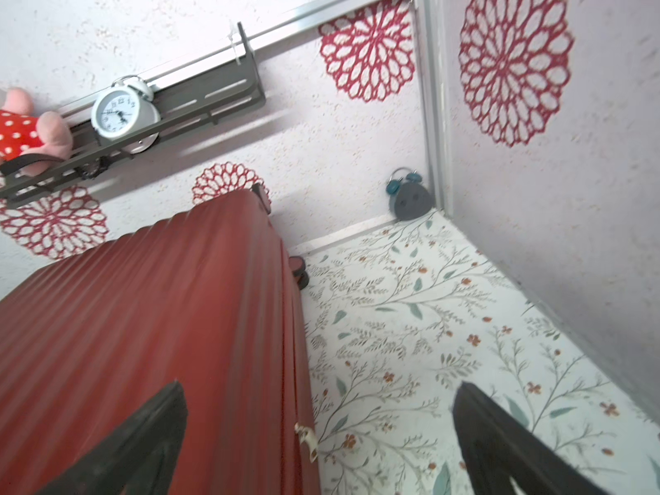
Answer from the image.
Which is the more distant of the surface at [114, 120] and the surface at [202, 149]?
surface at [202, 149]
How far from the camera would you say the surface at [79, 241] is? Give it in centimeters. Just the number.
60.8
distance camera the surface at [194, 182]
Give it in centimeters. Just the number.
58.8
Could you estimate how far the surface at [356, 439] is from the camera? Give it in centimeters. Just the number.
33.7
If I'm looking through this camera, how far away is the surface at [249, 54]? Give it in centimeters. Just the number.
43.3
